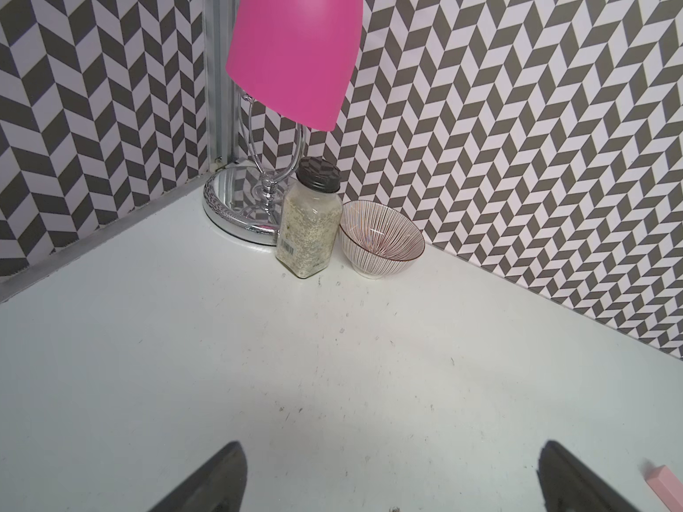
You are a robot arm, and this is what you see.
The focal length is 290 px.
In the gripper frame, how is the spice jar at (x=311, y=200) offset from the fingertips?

68 millimeters left, 31 millimeters up and 232 millimeters forward

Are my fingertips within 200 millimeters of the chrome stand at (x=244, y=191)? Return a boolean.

false

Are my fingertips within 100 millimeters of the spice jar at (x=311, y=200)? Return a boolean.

false

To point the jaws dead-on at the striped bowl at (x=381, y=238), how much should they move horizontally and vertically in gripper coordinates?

1 millimeter right and 39 millimeters down

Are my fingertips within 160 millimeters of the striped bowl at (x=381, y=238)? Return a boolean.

false

